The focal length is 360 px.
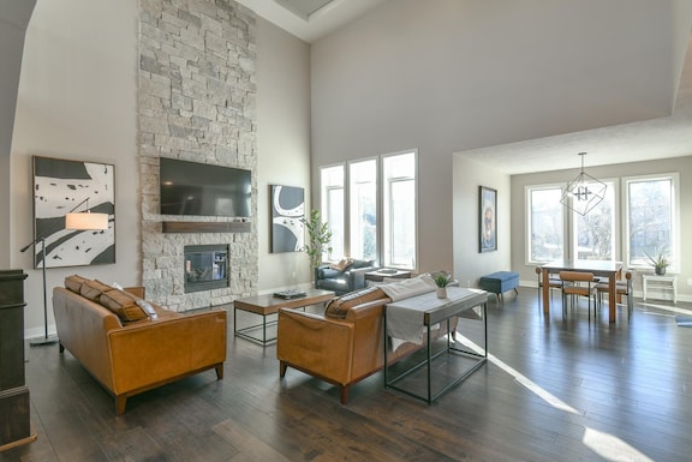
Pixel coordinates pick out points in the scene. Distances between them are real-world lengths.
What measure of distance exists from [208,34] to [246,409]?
6.43 metres

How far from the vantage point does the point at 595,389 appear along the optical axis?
116 inches

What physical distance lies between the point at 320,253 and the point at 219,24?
488 cm

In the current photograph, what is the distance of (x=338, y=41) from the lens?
311 inches

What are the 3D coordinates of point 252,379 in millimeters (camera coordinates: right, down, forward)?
(-856, 1375, 3316)

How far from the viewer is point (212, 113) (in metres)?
6.50

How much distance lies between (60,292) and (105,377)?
157 cm

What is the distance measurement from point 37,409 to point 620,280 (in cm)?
750

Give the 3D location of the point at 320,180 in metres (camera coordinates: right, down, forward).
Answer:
(-0.59, -1.17, 8.24)

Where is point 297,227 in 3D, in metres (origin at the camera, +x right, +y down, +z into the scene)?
(-1.09, -0.08, 8.05)

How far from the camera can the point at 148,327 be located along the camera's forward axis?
9.31ft

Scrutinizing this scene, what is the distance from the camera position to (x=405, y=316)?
2932 millimetres

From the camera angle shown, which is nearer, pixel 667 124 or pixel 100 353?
pixel 100 353

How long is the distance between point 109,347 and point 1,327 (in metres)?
0.64

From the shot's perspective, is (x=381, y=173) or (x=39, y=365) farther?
(x=381, y=173)

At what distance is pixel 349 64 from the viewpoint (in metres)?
7.69

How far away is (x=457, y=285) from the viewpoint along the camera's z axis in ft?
13.2

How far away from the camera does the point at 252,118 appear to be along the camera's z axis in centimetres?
717

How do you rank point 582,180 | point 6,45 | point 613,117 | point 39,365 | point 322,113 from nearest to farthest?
1. point 6,45
2. point 39,365
3. point 613,117
4. point 582,180
5. point 322,113

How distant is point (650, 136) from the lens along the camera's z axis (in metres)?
4.97

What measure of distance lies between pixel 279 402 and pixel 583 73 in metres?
5.50

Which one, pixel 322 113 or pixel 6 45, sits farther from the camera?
pixel 322 113

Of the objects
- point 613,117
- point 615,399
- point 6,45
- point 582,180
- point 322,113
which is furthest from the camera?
point 322,113
